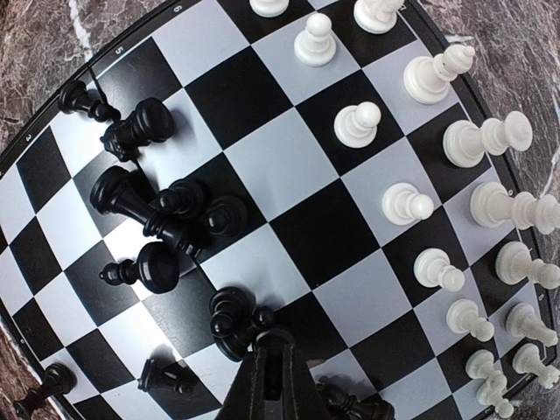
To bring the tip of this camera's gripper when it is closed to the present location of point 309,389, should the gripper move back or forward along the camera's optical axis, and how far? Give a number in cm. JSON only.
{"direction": "back", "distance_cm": 2.5}

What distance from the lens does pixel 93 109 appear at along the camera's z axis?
10.4 cm

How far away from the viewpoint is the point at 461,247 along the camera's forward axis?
10.9 centimetres

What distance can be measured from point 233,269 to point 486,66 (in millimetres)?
161

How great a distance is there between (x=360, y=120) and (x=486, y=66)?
0.338ft

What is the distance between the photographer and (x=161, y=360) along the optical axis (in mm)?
118

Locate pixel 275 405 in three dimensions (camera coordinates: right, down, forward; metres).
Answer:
(0.001, 0.089, 0.118)

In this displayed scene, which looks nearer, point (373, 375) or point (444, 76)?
point (444, 76)

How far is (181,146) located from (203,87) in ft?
0.081

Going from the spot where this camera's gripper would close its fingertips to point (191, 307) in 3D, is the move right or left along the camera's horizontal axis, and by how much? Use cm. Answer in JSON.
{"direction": "left", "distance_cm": 3.3}

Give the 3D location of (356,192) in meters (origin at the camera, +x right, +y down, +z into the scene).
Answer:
(0.032, -0.007, 0.109)

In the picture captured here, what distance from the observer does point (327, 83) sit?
106mm

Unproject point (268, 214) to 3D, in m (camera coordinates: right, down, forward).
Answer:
(-0.001, 0.002, 0.111)

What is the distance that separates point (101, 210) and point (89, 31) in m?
0.109

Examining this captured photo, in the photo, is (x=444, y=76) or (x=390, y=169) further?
(x=390, y=169)

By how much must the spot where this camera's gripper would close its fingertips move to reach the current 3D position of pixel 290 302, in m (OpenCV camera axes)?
(0.007, -0.016, 0.020)

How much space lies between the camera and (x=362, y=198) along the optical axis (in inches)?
4.29

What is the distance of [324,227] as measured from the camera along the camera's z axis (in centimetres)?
11.0

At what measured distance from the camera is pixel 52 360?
12.3 centimetres

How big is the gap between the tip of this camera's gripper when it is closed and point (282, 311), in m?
0.024

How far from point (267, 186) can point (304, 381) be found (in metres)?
0.068

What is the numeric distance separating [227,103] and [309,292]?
7.9 cm

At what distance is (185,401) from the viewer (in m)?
0.120

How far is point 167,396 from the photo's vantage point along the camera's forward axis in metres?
0.120

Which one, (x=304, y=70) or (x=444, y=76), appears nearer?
(x=444, y=76)
